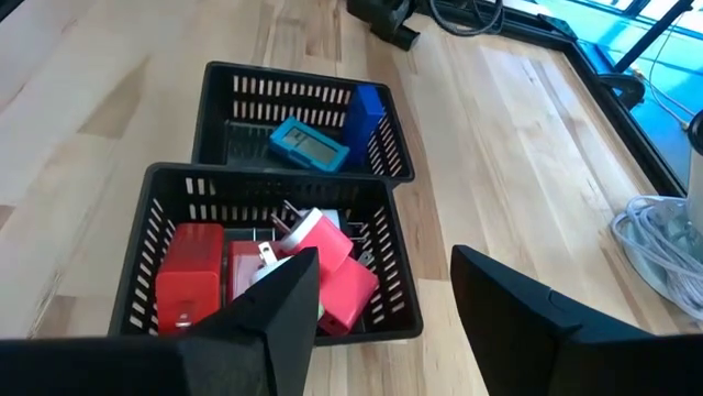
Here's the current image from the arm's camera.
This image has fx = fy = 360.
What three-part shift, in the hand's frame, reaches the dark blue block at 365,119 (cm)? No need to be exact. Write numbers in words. One centimetre left, one centimetre up, nineteen centimetres forward.
